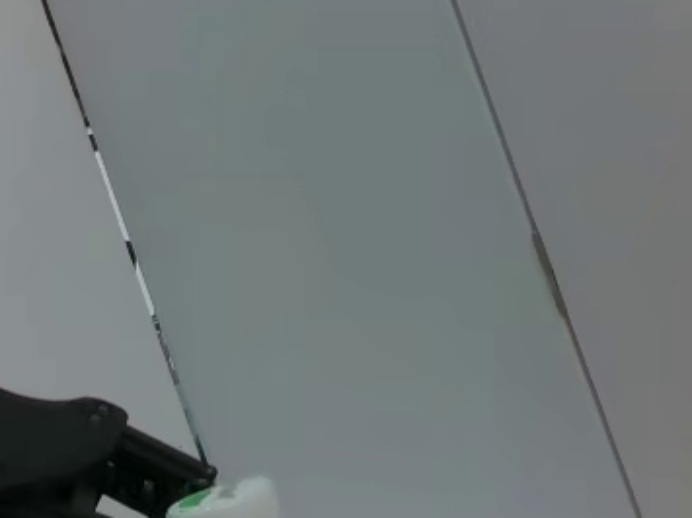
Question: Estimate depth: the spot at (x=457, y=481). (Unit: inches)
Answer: 29.3 in.

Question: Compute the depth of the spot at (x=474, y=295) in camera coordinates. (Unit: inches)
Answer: 27.2 in.

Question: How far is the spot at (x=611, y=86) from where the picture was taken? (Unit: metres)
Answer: 0.587 m.

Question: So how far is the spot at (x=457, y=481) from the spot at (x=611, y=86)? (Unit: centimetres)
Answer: 28.1 cm.

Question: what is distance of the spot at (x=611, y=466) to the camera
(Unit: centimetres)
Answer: 65.1 cm.

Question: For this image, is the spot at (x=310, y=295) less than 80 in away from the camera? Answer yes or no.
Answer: Yes.

